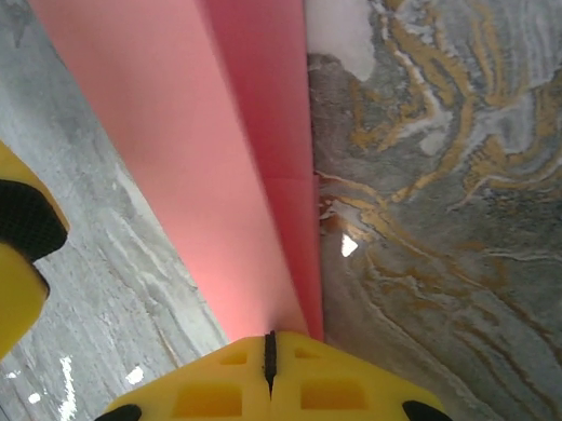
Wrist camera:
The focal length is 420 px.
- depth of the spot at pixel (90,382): 18.5 centimetres
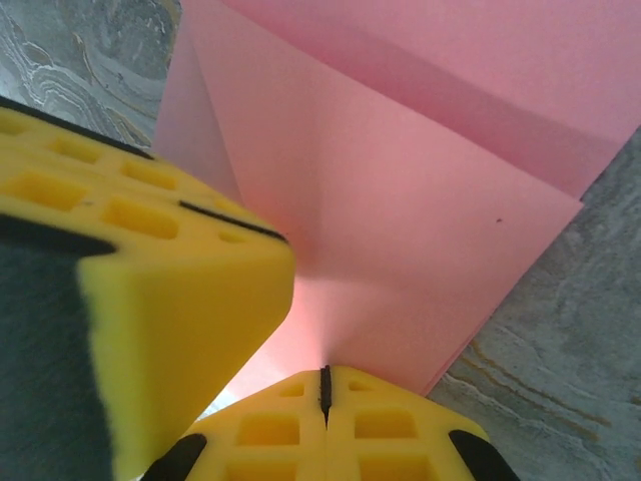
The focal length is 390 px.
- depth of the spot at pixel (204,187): 8.0 centimetres
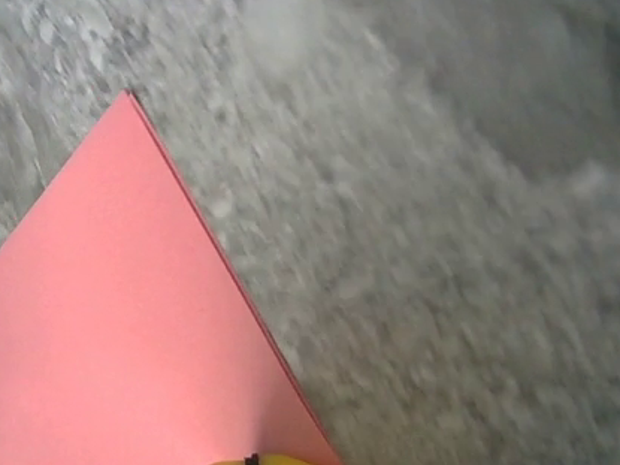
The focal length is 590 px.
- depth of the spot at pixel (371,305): 7.6 centimetres
